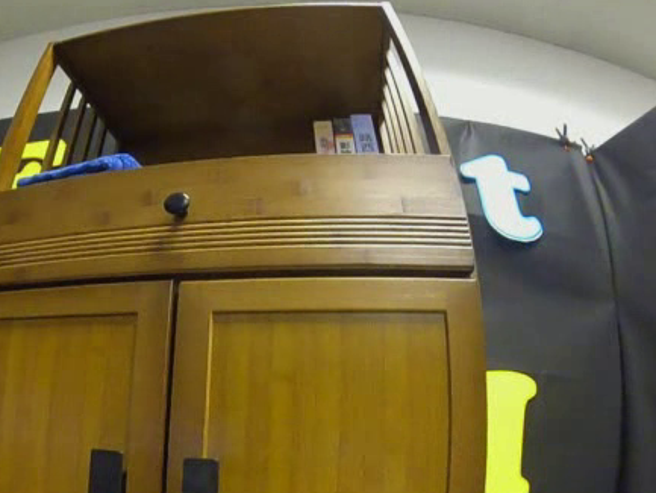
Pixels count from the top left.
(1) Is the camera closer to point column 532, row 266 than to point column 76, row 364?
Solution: no
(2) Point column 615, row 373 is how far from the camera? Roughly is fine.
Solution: 102 centimeters
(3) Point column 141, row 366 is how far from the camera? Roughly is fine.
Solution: 40 centimeters
